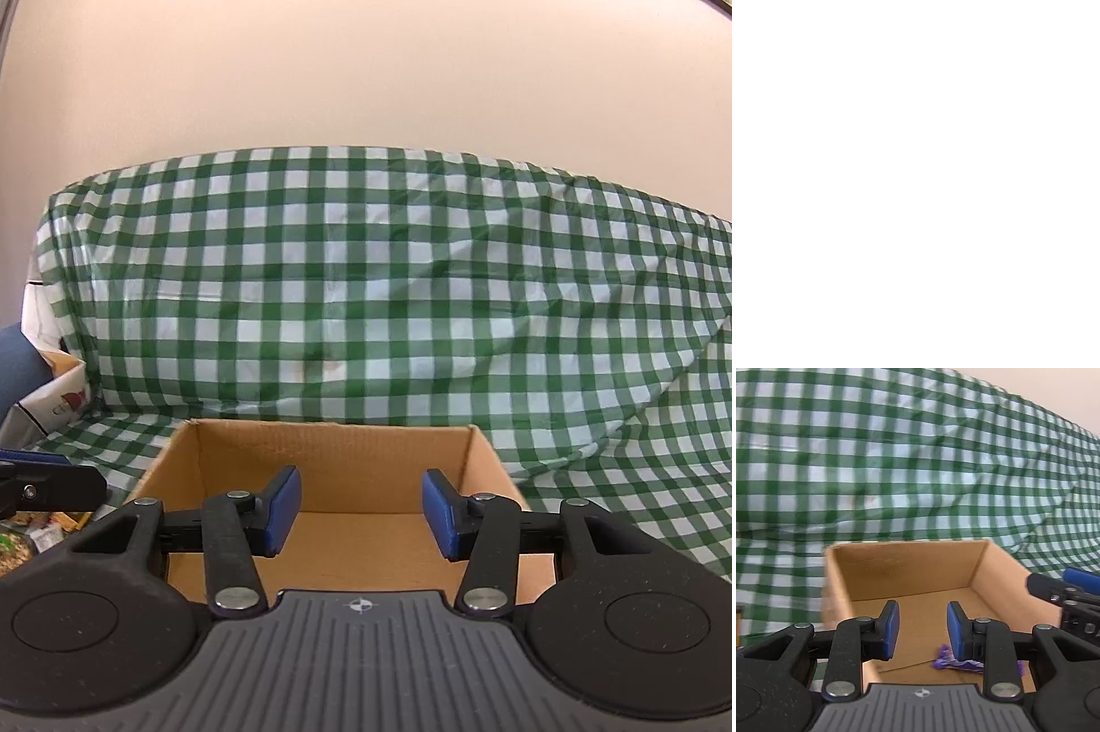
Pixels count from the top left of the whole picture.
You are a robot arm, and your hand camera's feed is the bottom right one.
straight-line distance the checked cloth near (856, 457) to point (1089, 393) - 113.6 centimetres
camera range to the box near (916, 567) - 43.7 centimetres
point (747, 379)/point (909, 494) farther from lens - Point (909, 494)
distance from camera to the checked cloth near (856, 457) - 55.6 centimetres
sensor-to-point (752, 657) distance - 7.1 centimetres
d_depth(point (1089, 393), point (862, 569)) - 57.1 centimetres
